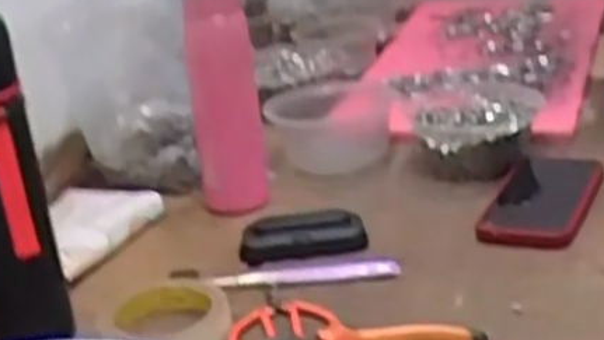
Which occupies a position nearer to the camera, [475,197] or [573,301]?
[573,301]

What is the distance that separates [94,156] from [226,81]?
0.176 metres

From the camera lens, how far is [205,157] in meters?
1.020

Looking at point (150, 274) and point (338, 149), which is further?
point (338, 149)

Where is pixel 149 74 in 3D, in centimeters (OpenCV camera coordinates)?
(-15.6, -9.8, 106.7)

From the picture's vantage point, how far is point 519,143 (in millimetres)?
1044

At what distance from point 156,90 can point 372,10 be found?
0.498 m

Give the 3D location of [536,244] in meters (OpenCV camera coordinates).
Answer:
(0.187, 0.060, 0.838)

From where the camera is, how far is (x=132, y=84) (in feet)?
3.501

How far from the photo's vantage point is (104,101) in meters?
1.070

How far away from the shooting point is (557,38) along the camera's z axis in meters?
1.499

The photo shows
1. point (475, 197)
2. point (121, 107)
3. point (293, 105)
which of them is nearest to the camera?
point (475, 197)

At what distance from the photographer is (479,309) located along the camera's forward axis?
769mm

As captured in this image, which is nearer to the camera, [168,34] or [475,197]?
[475,197]

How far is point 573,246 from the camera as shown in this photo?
0.828 meters

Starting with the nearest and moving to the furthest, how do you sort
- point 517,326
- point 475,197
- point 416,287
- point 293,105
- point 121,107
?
1. point 517,326
2. point 416,287
3. point 475,197
4. point 121,107
5. point 293,105

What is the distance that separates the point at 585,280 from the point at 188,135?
414mm

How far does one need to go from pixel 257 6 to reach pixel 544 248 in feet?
2.708

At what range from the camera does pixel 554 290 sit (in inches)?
31.16

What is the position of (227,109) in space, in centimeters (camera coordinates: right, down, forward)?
(-7.0, -5.7, 98.6)

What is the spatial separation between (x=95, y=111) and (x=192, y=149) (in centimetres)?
12.1

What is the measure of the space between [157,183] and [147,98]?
0.307 ft

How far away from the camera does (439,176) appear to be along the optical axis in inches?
40.25
